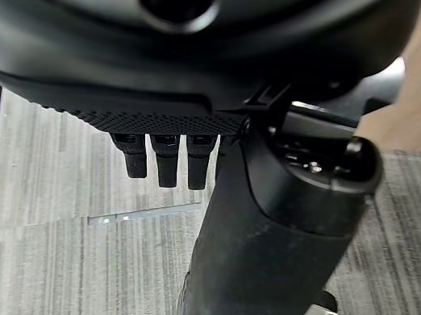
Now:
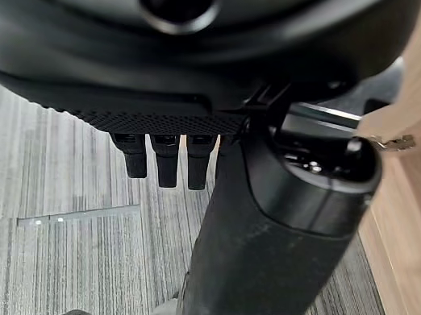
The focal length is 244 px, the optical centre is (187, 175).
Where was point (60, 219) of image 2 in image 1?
[126, 218]
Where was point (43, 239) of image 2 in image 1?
[112, 237]
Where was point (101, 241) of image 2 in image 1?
[164, 239]
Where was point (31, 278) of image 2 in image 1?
[102, 274]
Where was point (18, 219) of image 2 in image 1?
[89, 218]
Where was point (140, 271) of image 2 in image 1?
hidden
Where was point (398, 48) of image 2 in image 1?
on the gripper
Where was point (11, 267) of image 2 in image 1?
[84, 263]
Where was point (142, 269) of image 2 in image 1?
hidden
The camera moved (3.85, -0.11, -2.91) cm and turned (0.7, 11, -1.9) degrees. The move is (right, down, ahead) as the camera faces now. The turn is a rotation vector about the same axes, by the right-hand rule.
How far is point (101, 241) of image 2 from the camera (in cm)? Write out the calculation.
In image 1: (164, 239)
Lens distortion: small
Without the rotation = (164, 239) rotated by (-0.7, -11, 1.9) degrees = (113, 243)
Parallax in x = 113 − 101 = 12 px
Pixels from centre = 113 − 187 = -74 px
Depth = (focal length × move right − pixels from centre × move ahead) / parallax = (244 × 3.85 − (-74) × (-2.91)) / 12 = (939.4 − 215.34) / 12 = 724.06 / 12 = 60.3 cm
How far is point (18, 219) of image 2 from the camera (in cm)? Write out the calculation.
In image 1: (89, 218)
Lens distortion: small
Without the rotation = (89, 218) rotated by (-0.7, -11, 1.9) degrees = (27, 221)
Parallax in x = 27 − 18 = 9 px, too small to triangulate
Depth ≈ 60.8 cm
